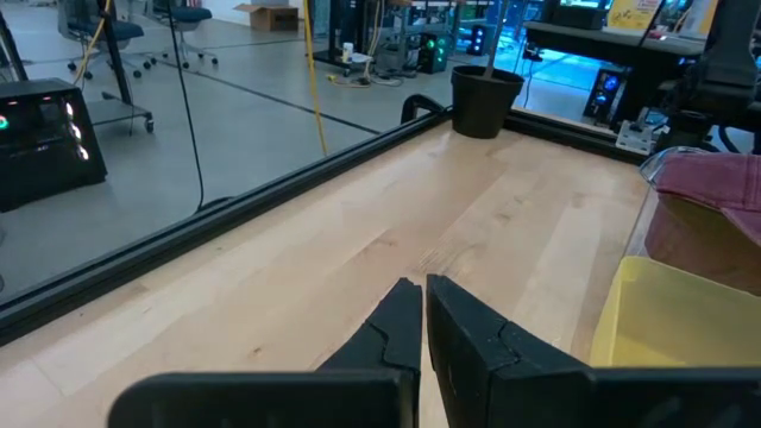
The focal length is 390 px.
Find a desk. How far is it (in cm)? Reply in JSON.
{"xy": [392, 226], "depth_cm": 41.1}
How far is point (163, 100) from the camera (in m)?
3.332
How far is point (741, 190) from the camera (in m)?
0.260
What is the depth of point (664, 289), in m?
0.274
